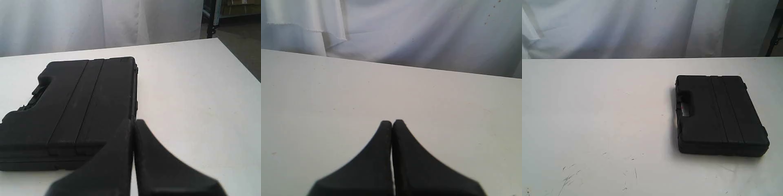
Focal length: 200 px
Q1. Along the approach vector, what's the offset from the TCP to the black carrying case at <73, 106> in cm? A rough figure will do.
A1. 22 cm

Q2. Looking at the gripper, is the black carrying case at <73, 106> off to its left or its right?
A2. Left

